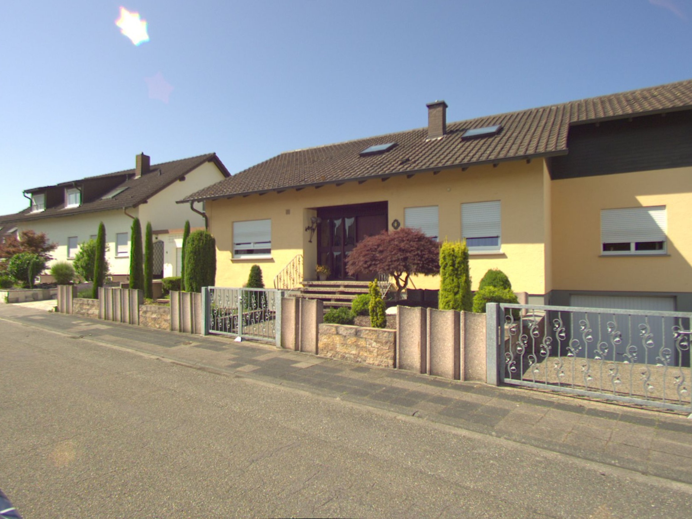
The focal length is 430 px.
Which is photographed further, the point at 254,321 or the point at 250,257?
the point at 250,257

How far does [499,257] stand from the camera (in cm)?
1109

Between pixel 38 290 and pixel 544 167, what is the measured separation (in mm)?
21068

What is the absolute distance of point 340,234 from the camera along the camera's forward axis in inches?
555

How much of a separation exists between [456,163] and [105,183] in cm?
2485

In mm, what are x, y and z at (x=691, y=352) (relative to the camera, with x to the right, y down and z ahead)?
(8918, 2351, 11909)

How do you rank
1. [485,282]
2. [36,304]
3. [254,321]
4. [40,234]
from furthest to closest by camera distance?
[40,234]
[36,304]
[254,321]
[485,282]

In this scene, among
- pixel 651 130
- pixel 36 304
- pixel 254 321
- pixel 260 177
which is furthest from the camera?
pixel 36 304

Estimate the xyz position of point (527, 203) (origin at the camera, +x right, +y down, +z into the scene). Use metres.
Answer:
(4.38, -1.31, 10.82)

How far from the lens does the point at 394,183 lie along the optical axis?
40.5 ft

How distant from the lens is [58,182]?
86.4ft

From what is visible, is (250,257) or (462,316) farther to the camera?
(250,257)

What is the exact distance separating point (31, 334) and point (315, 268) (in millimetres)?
8120

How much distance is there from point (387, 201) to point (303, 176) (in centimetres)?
268

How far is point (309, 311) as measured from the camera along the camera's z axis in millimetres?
7577

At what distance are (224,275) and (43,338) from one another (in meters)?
6.91

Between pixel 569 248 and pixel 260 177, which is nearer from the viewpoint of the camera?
pixel 569 248

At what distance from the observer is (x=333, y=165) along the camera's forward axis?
13.7m

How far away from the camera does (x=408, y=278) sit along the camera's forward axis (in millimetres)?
12128

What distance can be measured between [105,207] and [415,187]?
18905mm

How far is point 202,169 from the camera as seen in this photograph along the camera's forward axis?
27.8 metres

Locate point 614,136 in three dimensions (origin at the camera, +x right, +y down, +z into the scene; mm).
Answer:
(7506, -3366, 12737)

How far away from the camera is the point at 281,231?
1410cm
